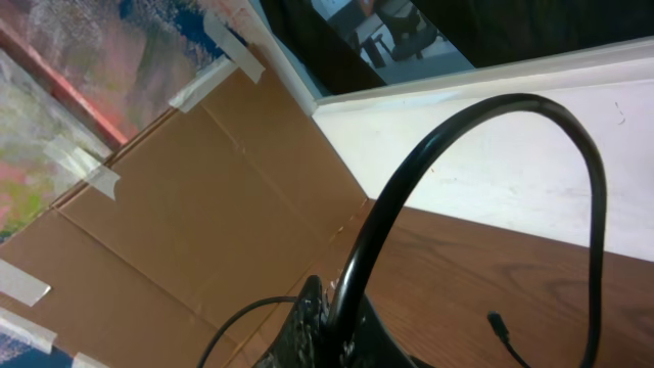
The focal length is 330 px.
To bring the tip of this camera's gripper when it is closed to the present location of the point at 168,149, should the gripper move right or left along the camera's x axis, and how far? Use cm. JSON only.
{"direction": "left", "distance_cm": 40.4}

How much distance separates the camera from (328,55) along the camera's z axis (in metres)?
0.905

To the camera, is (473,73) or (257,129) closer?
(473,73)

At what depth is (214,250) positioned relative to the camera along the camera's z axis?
91.5cm

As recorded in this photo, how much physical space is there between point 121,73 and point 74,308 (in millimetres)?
567

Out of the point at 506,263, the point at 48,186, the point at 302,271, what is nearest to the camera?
the point at 506,263

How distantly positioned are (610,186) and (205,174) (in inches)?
33.80

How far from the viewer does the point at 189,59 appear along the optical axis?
88.5 cm

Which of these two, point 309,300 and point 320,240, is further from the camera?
point 320,240

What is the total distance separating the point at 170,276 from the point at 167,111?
0.427 meters

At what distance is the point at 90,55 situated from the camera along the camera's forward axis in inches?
30.38

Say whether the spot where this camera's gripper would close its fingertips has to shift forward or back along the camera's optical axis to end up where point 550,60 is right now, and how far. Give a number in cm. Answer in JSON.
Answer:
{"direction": "forward", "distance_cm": 39.0}

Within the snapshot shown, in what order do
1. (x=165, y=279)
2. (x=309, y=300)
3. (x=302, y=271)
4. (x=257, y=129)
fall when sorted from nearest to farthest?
(x=309, y=300), (x=165, y=279), (x=257, y=129), (x=302, y=271)

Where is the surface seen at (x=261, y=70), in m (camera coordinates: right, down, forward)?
(-0.184, -0.330, 0.971)

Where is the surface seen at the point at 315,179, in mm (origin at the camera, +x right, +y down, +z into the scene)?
(-28, -10, 1064)

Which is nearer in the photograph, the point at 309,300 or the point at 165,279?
the point at 309,300

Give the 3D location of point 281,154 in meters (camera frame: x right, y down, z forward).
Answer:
(-0.129, -0.084, 1.009)

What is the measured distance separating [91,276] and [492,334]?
877mm

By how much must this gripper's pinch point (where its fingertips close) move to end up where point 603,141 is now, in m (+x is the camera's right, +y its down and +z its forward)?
(0.392, -0.092, 0.365)

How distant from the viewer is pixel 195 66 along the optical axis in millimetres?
893

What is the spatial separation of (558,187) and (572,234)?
124mm

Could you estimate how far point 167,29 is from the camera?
85.3cm

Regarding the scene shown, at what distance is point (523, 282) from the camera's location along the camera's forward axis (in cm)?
63.9

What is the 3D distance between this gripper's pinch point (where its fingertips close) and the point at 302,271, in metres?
0.991

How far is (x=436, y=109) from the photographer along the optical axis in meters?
0.650

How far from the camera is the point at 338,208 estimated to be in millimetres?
1109

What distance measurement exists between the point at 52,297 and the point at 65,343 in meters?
0.113
